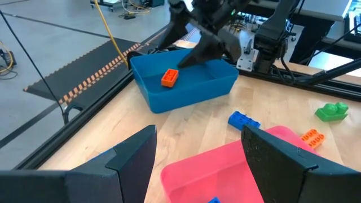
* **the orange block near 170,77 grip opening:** 0.041 m
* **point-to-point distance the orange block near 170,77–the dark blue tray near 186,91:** 0.109 m
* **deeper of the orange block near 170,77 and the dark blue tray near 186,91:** The orange block
